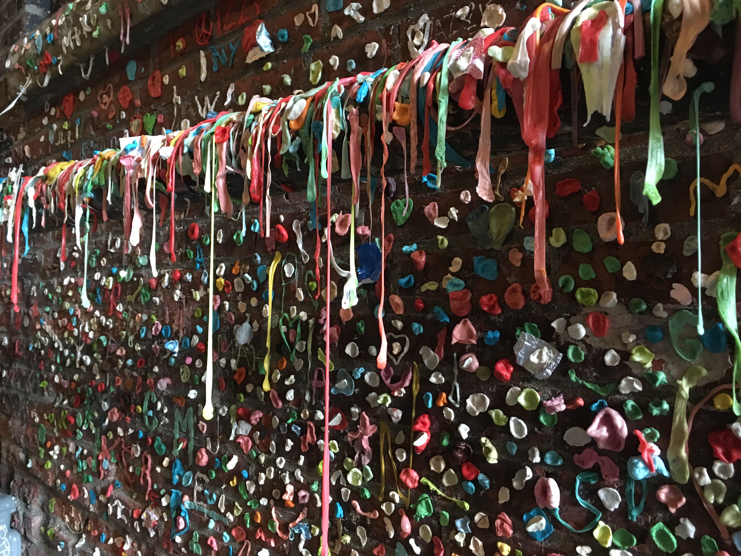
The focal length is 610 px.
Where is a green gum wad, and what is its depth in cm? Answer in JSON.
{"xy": [685, 343], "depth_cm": 65.1}
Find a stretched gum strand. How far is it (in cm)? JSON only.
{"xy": [695, 482], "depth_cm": 64.9}
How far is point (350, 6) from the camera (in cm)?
90.7
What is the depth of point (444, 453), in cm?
82.1
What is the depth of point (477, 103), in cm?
51.1
